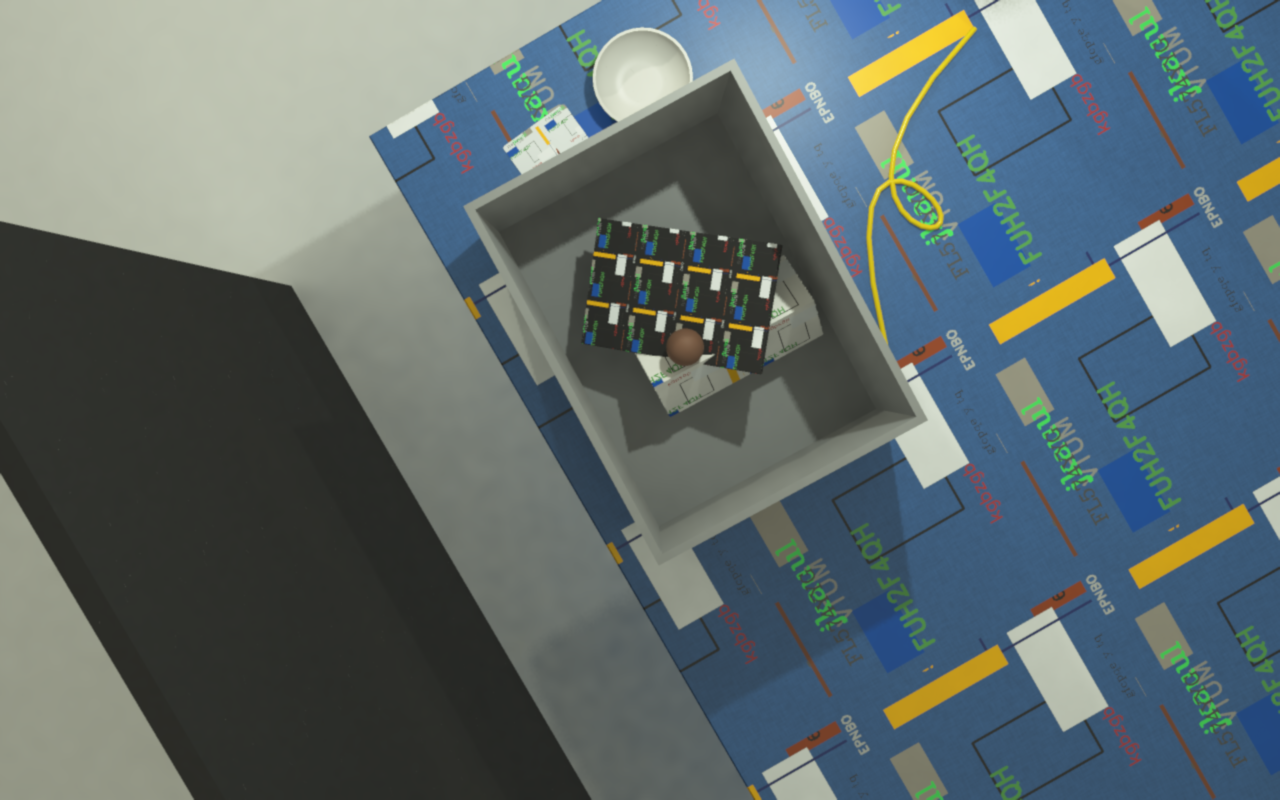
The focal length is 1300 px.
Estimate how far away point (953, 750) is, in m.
1.50
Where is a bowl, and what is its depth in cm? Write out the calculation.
Position in the image: (639, 71)
Edge pixels: (595, 90), (679, 44)
Span in the image = √((679 - 595)² + (90 - 44)²) = 96 px
Actual span ≈ 10.8 cm
Distance = focal length × actual span / span in the image = 1300 × 10.8 / 96 = 146.3 cm
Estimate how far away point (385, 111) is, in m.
2.09
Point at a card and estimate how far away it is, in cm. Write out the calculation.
Position in the image: (545, 139)
Edge pixels: (515, 163), (575, 120)
Span in the image = √((575 - 515)² + (163 - 120)²) = 74 px
Actual span ≈ 8.4 cm
Distance = focal length × actual span / span in the image = 1300 × 8.4 / 74 = 147.6 cm
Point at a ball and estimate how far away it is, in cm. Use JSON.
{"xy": [685, 347], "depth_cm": 135.5}
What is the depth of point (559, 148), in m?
1.48
